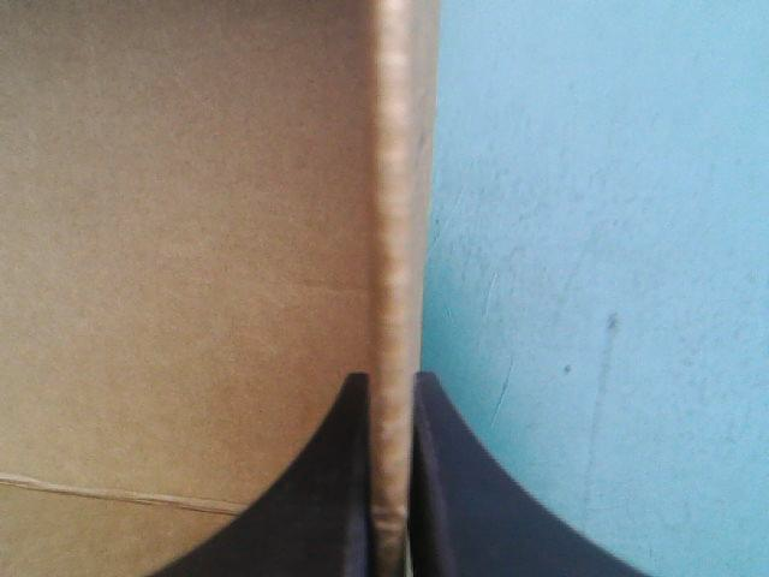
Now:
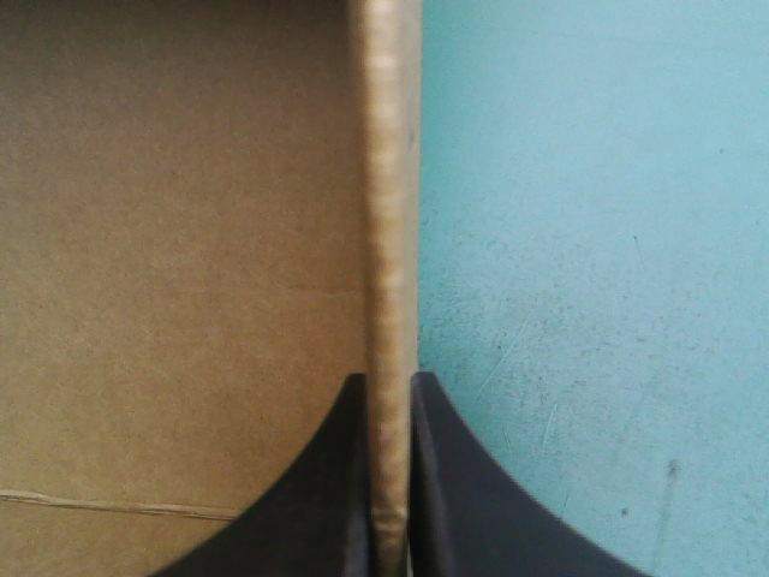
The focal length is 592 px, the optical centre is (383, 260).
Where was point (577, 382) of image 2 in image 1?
[516, 248]
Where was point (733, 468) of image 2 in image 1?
[671, 315]
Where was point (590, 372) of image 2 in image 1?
[528, 236]
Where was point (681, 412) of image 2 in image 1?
[620, 266]
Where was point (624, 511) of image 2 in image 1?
[567, 368]
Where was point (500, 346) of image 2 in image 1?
[436, 220]
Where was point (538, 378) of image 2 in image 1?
[477, 248]
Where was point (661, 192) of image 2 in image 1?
[595, 38]
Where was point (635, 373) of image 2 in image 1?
[573, 232]
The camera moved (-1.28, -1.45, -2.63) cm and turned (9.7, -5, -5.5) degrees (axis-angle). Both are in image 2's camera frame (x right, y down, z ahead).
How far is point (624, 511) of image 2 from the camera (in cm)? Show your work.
Same point in image 1: (567, 368)
Lens distortion: small
Without the rotation = (567, 368) rotated by (-9.7, 5, 5.5) degrees = (619, 503)
Parallax in y = 503 - 511 = -8 px, too small to triangulate
Estimated depth ~ 34.4 cm
